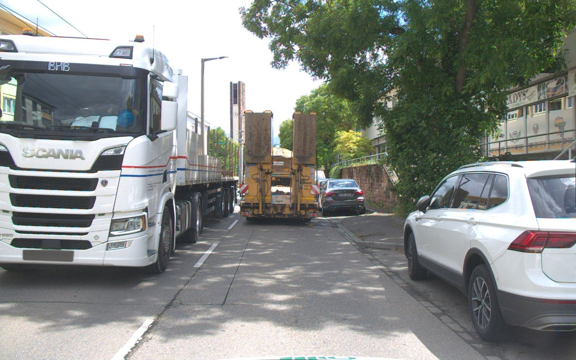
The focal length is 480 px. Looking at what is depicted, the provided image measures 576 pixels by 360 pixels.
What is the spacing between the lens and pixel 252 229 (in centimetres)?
1431

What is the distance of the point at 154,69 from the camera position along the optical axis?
7101mm

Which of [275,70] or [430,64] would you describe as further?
[275,70]

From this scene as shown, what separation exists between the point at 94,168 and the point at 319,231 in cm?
851

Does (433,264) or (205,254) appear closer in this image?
(433,264)

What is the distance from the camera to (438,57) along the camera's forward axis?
11853mm

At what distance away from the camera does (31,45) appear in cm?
658

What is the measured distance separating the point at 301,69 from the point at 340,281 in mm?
9353

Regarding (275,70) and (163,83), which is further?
(275,70)

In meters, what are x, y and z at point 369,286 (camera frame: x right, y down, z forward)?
(1.09, 1.49, 6.93)

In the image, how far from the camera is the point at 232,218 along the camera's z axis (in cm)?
1805

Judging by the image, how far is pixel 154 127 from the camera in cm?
715

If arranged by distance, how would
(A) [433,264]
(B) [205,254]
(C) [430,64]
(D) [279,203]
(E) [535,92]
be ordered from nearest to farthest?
(A) [433,264] → (B) [205,254] → (C) [430,64] → (D) [279,203] → (E) [535,92]

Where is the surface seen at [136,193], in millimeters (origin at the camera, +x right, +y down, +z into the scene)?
(-2181, 221, 6768)

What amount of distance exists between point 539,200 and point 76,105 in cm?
780

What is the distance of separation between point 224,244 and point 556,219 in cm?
807

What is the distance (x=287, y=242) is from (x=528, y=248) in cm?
798

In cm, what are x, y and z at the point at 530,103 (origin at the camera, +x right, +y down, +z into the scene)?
(890, -262, 1810)

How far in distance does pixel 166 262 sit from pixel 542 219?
569 centimetres

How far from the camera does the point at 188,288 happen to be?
6.77 metres

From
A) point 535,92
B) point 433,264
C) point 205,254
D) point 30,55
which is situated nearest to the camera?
point 433,264

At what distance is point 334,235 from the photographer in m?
13.1

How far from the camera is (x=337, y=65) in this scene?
49.2 ft
